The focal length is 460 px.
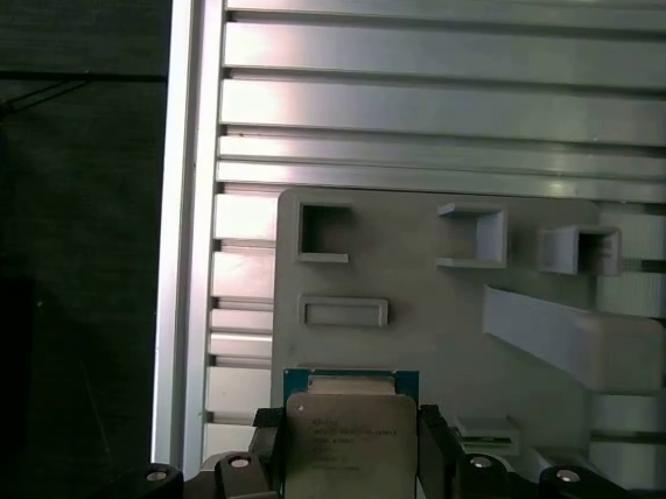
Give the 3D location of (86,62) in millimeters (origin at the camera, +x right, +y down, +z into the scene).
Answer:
(-638, -486, 1171)

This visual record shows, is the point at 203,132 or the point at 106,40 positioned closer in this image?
the point at 203,132

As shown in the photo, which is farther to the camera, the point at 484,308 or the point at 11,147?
the point at 11,147

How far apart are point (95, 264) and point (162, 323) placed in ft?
3.205

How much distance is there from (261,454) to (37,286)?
1.275 m

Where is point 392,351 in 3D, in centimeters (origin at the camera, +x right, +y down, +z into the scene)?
(4.0, 6.9, 31.4)

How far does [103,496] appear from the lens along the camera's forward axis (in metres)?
0.094

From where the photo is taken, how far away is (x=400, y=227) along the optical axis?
314mm

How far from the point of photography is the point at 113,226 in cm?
116.6

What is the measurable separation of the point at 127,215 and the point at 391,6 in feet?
3.354

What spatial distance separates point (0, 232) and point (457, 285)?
1269mm

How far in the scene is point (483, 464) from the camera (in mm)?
111

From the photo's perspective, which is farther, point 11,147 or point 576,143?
point 11,147

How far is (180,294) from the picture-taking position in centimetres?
32.0

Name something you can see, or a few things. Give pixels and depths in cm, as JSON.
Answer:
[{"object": "cpu", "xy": [350, 451], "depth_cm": 15.0}]

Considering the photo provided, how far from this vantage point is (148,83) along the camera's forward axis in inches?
46.03

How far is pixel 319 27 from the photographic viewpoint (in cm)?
31.9

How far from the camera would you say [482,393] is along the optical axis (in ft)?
1.035
